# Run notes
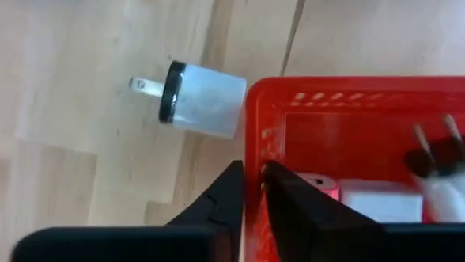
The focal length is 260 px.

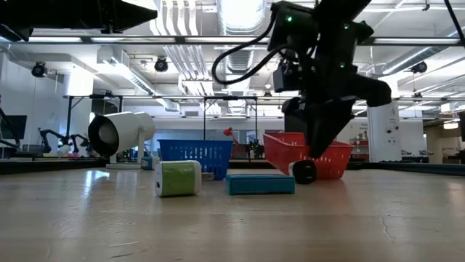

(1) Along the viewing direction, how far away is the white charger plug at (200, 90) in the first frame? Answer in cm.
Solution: About 11.1 cm
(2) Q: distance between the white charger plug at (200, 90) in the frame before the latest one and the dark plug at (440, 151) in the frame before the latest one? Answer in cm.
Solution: About 12.4 cm
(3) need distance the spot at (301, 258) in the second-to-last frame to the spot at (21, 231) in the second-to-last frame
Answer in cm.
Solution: About 15.8 cm
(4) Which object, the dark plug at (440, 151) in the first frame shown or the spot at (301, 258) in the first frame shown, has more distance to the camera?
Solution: The dark plug at (440, 151) in the first frame shown
